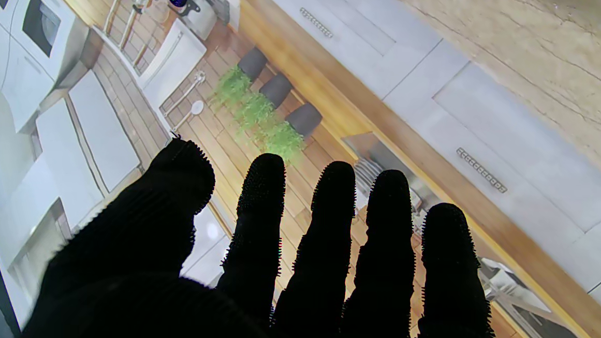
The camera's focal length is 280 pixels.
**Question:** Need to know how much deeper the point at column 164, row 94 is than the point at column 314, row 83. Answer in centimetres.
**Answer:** 13.6 cm

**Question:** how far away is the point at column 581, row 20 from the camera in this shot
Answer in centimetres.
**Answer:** 17.9 cm

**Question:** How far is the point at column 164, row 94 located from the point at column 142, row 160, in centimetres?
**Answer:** 14.9 cm

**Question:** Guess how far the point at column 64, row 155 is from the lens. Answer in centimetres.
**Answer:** 71.4 cm

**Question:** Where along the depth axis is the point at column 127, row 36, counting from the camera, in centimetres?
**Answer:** 67.1 cm

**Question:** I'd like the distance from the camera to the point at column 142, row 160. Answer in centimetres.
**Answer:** 60.4 cm

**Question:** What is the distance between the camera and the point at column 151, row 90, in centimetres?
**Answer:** 63.5 cm

